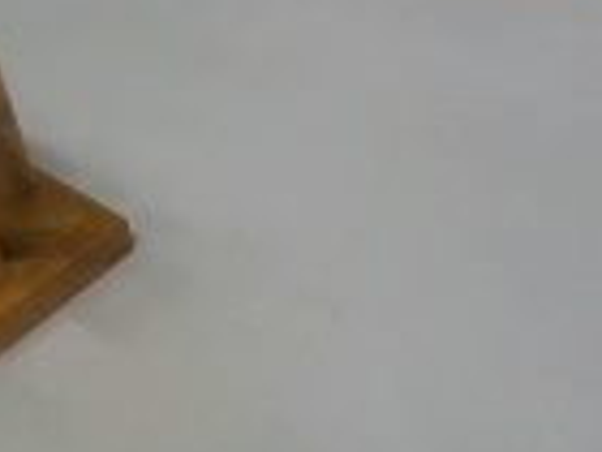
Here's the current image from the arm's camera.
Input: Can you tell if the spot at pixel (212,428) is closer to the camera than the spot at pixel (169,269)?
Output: yes
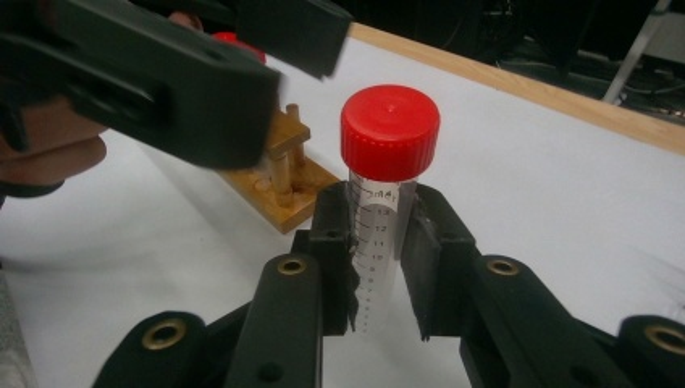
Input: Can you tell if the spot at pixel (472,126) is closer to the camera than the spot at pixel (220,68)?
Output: no
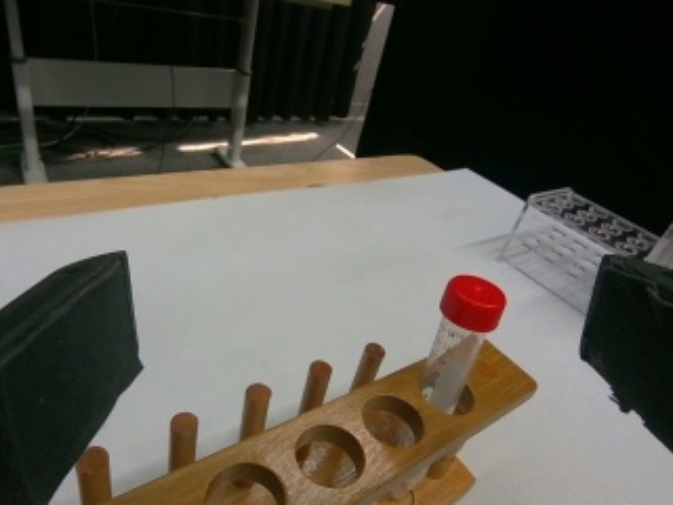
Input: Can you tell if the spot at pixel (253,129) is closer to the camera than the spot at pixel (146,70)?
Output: no
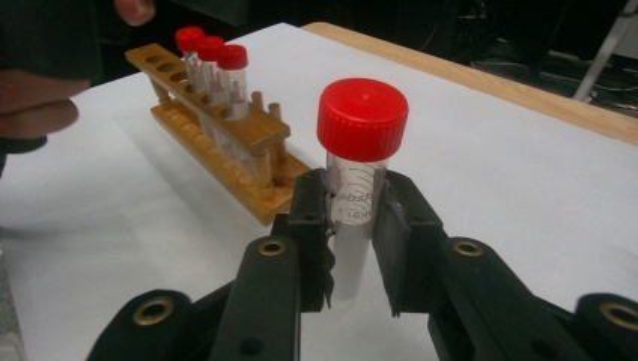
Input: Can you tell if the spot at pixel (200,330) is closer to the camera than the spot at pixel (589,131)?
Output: yes
